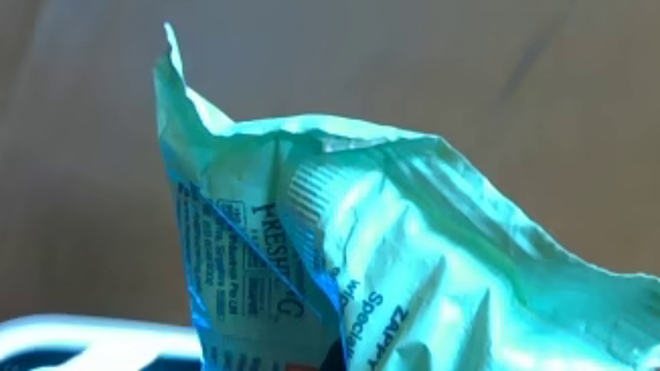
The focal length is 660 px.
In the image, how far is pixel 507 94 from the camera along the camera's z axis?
0.718 feet

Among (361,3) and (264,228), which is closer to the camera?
(264,228)

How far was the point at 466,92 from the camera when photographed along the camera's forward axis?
216mm

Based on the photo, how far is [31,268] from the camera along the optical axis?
23.5cm

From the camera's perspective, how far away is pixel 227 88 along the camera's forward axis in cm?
20.5

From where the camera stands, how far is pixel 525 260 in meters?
0.078

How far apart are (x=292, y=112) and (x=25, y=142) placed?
0.079 meters

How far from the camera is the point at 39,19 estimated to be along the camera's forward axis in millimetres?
185

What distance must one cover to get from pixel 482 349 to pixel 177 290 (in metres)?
0.192

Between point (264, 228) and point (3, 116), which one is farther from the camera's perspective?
point (3, 116)

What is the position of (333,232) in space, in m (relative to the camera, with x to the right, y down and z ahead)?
(0.001, 0.006, 0.081)

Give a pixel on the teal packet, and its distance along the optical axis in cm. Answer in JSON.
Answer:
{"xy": [363, 280], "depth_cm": 7.9}

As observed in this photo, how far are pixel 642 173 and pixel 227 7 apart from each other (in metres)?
0.173

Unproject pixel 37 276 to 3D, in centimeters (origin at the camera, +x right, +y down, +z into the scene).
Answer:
(-9.7, 3.0, 23.7)

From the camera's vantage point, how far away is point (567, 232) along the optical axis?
264mm

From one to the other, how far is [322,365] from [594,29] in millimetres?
169

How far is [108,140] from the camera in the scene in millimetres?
210

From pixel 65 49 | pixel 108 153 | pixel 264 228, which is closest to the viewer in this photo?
pixel 264 228
